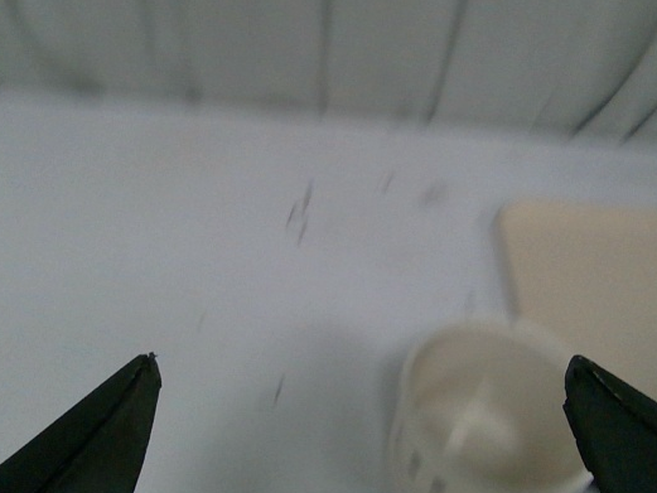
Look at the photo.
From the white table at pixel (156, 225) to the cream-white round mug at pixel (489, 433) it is 31.4 cm.
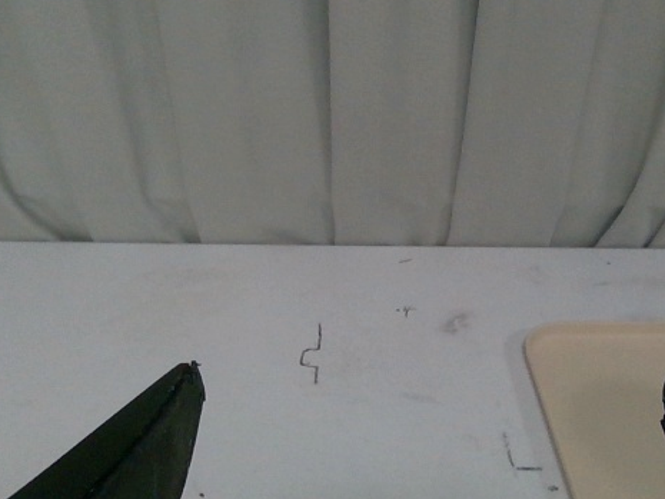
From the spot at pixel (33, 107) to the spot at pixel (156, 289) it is 19.9 cm.
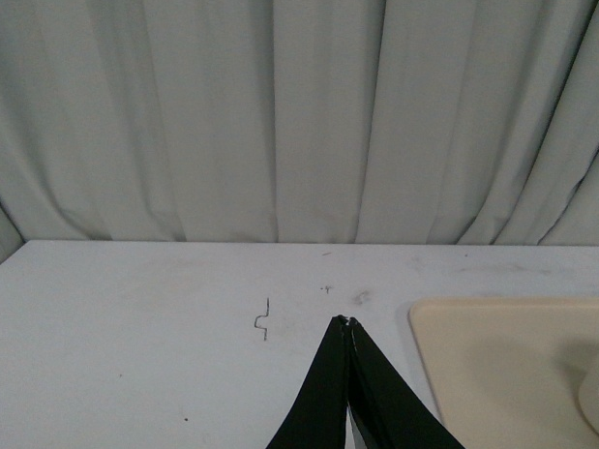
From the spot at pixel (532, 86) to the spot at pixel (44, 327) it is 64.5 cm.
